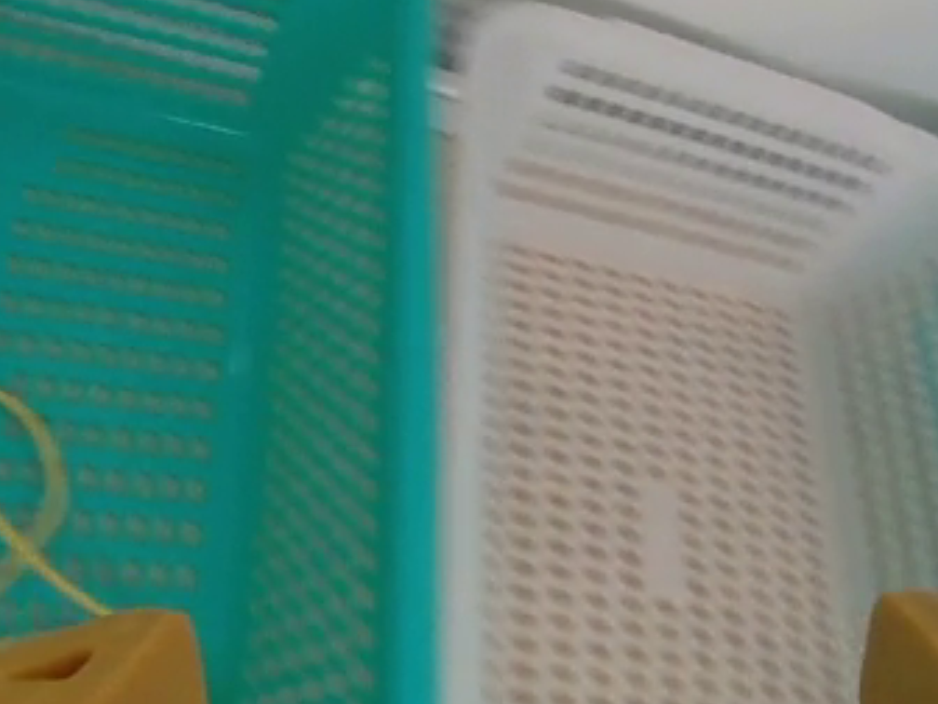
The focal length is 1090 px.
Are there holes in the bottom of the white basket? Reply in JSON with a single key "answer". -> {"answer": "yes"}
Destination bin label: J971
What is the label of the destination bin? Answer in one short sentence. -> The destination bin's label is J971.
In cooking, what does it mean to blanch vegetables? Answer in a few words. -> Boil briefly, then cool quickly.
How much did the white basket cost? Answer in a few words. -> Can't tell from the photo.
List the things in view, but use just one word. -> Baskets
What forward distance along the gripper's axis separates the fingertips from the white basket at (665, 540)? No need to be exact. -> Something like 28 centimetres.
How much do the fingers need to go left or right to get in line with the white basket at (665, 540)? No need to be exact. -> Best guess: 6 centimetres right.
